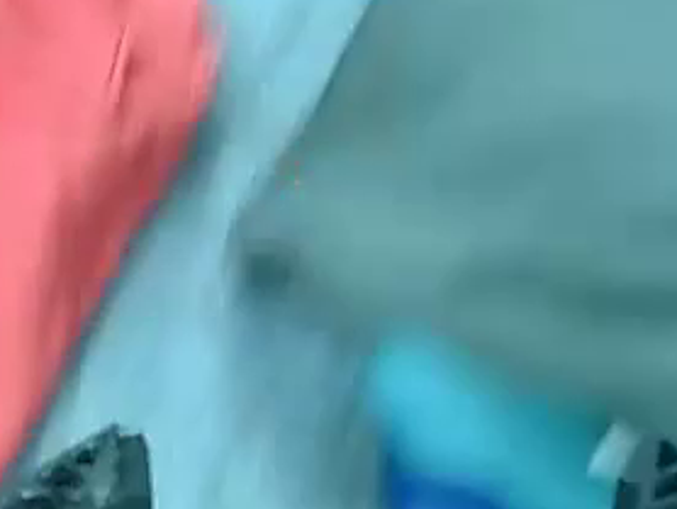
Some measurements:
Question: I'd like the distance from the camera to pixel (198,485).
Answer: 26.0 cm

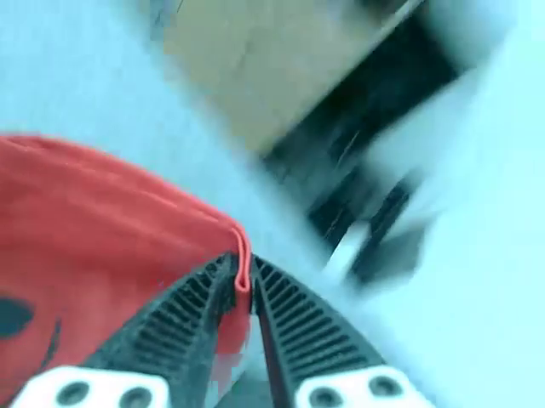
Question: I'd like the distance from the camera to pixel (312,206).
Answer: 147.1 cm

